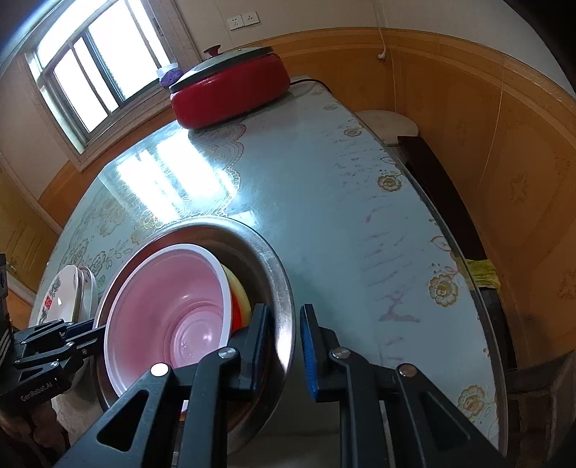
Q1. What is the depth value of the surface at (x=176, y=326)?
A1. approx. 14.6 centimetres

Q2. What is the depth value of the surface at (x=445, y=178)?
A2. approx. 61.6 centimetres

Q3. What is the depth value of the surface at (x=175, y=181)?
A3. approx. 33.9 centimetres

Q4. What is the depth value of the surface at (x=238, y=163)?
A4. approx. 30.6 centimetres

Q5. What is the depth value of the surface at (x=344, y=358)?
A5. approx. 7.2 centimetres

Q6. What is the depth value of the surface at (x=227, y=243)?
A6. approx. 14.4 centimetres

